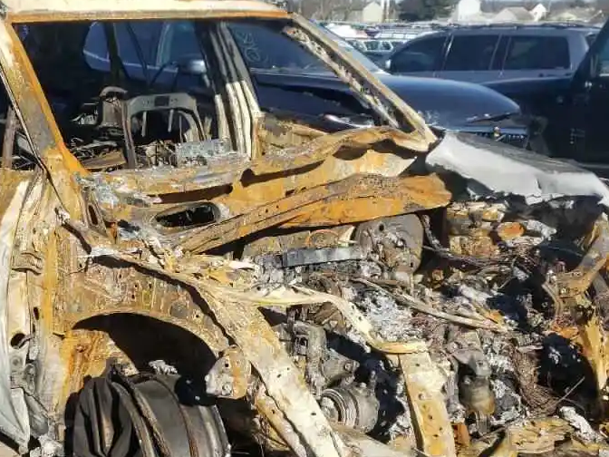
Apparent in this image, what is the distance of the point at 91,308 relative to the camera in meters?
2.97

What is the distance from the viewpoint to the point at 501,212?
418 centimetres

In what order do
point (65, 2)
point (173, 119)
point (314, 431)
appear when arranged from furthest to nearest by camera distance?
point (173, 119) > point (65, 2) > point (314, 431)

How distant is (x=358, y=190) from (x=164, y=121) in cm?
126

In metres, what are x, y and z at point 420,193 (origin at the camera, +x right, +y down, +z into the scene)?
(0.50, -0.15, 4.15)

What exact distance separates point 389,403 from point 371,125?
5.77ft

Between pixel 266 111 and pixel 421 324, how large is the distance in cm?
195

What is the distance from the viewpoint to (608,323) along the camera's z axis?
12.4ft

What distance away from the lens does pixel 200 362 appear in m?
3.15

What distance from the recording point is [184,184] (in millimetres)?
3472

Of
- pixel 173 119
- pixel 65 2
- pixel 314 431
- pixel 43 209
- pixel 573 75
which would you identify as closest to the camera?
pixel 314 431

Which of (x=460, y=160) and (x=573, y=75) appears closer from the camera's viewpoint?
(x=460, y=160)

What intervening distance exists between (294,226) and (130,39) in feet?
5.85

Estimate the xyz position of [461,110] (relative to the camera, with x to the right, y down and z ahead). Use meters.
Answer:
(1.30, -0.98, 7.97)

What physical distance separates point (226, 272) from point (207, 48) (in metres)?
2.14

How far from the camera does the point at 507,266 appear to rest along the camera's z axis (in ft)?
13.0

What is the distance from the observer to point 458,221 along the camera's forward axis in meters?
4.21

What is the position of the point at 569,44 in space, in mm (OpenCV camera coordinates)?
(3210, -2213, 11806)

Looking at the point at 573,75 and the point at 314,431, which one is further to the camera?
the point at 573,75

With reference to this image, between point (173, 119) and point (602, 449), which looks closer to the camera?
point (602, 449)

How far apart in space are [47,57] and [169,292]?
7.75 feet

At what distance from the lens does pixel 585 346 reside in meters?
3.44

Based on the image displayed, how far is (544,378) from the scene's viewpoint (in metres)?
3.71
